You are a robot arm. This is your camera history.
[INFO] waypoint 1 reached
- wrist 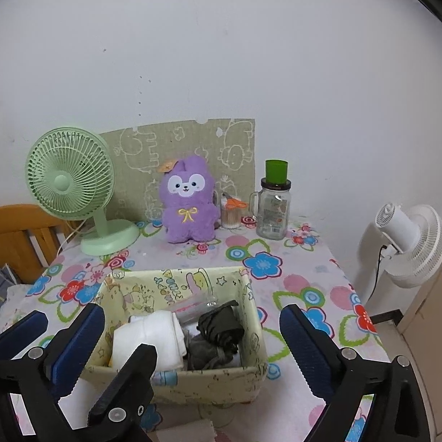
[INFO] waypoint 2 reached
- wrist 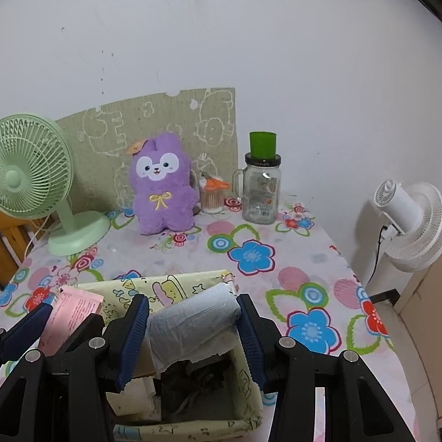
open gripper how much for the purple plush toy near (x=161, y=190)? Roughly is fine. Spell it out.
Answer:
Twelve centimetres.
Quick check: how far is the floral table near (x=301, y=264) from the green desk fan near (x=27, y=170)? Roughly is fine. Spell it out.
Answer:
Forty-nine centimetres.
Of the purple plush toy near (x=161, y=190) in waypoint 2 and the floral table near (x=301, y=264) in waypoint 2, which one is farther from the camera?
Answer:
The purple plush toy.
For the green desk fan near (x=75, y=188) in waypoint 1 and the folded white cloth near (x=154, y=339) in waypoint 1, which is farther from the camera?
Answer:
The green desk fan.
